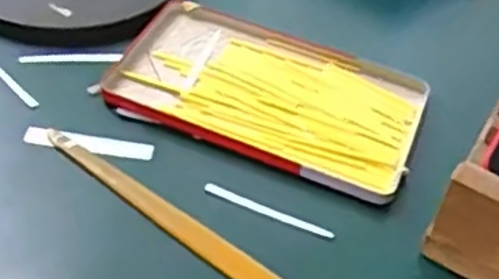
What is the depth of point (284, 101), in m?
0.522
